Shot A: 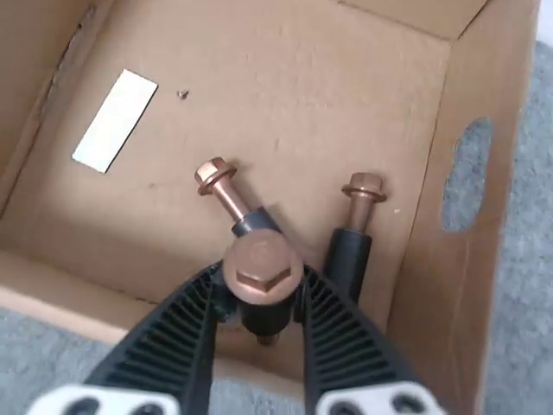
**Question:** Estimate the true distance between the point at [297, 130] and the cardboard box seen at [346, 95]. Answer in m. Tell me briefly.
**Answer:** Estimated: 0.032 m.

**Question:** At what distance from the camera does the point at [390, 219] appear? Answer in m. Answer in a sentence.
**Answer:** I'd estimate 0.189 m.

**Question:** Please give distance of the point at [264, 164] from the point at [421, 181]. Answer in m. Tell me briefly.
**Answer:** About 0.078 m, straight-line.

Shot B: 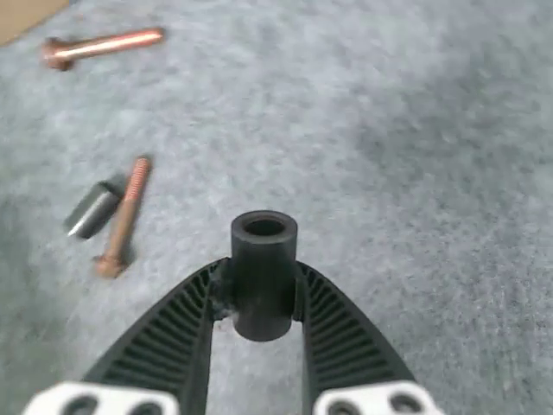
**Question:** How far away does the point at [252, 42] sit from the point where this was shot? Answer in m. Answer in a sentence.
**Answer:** Its depth is about 0.236 m.

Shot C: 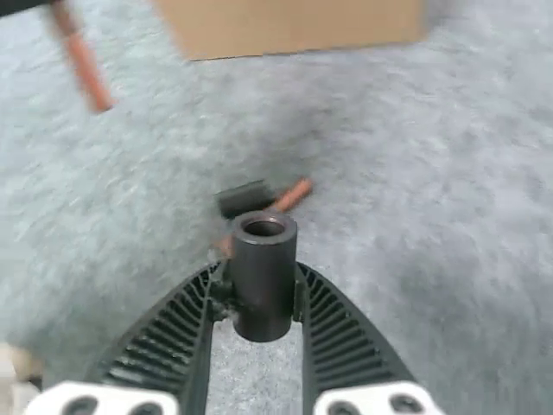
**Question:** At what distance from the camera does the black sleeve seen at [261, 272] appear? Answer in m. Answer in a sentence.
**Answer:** It's about 0.111 m away.

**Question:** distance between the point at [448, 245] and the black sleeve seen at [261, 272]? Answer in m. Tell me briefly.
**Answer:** Just about 0.155 m.

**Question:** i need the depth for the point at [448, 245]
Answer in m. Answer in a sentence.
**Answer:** That's 0.227 m.

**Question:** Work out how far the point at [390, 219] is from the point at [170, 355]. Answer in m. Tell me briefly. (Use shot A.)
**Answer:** Roughly 0.131 m in a straight line.

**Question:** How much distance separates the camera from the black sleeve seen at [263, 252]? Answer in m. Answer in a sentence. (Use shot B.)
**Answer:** I'd say 0.109 m.

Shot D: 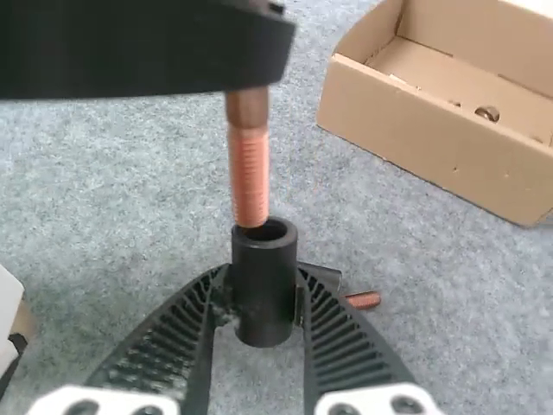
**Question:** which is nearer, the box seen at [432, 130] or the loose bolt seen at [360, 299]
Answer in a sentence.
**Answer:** The nearer one is the loose bolt.

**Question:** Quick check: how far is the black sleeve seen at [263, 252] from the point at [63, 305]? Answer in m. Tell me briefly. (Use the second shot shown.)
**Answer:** Around 0.203 m.

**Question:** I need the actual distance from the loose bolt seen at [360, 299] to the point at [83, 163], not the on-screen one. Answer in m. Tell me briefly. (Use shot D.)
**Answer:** Roughly 0.218 m.

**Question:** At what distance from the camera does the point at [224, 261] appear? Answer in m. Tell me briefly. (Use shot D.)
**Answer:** Looks like 0.254 m.

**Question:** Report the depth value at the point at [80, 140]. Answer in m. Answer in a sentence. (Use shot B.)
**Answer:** It's 0.251 m away.

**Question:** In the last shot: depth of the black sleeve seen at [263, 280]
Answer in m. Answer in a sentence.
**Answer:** It's 0.111 m away.

